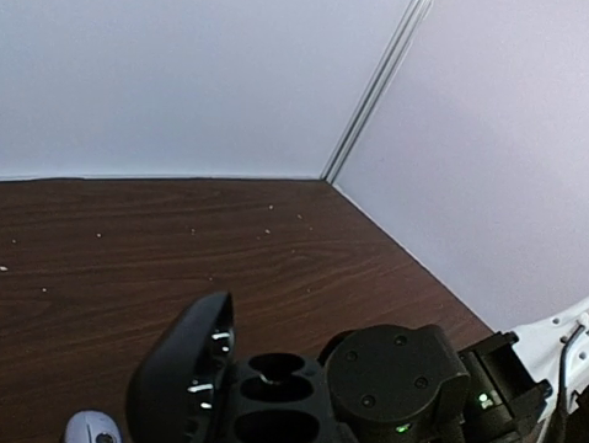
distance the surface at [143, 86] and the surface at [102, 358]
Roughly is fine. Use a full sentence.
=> The segment joining the surface at [143, 86] and the surface at [102, 358] has a length of 41 centimetres.
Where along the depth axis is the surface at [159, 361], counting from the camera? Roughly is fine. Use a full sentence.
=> The camera is separated from the surface at [159, 361] by 7 centimetres.
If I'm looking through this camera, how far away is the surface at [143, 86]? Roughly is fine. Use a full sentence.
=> The camera sees the surface at [143, 86] at a depth of 57 centimetres.
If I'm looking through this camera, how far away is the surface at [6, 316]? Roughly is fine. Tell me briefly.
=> The surface at [6, 316] sits 32 centimetres from the camera.
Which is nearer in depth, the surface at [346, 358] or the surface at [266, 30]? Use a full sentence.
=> Looking at the surface at [346, 358] and the surface at [266, 30], what sits nearer the lens is the surface at [346, 358].
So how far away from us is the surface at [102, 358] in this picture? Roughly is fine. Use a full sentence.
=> The camera sees the surface at [102, 358] at a depth of 35 centimetres.
